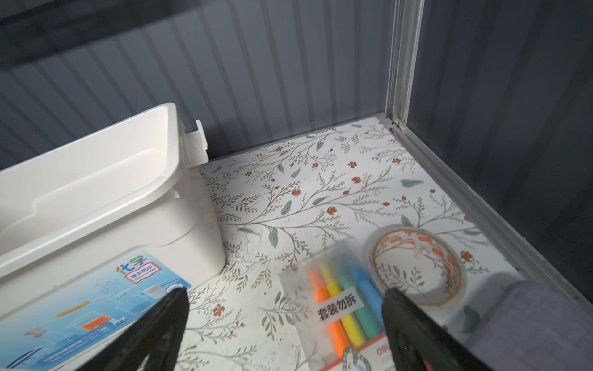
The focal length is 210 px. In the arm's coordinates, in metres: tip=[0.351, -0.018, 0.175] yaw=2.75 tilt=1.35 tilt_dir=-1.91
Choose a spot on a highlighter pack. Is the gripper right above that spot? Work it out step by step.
Highlighter pack: at (340, 304)
Spot straight below the gripper: below the image
Gap right in the image ~ 0.030 m
Gap up in the image ~ 0.049 m
Image right, in the arm's axes = (cos(yaw), sin(yaw)) = (cos(2.75), sin(2.75)) = (-0.924, 0.382)
Image up, in the arm's axes = (-sin(yaw), cos(yaw)) = (-0.382, -0.924)
Move = gap right * image right + gap up * image up = 0.030 * (-0.924, 0.382) + 0.049 * (-0.382, -0.924) = (-0.046, -0.034) m
Goal = tip + move = (0.351, -0.018) + (-0.046, -0.034) = (0.305, -0.052) m
Length of the move = sqrt((-0.046)**2 + (-0.034)**2) = 0.057 m
Lined up (within 0.02 m)? 0.057 >= 0.02, so no
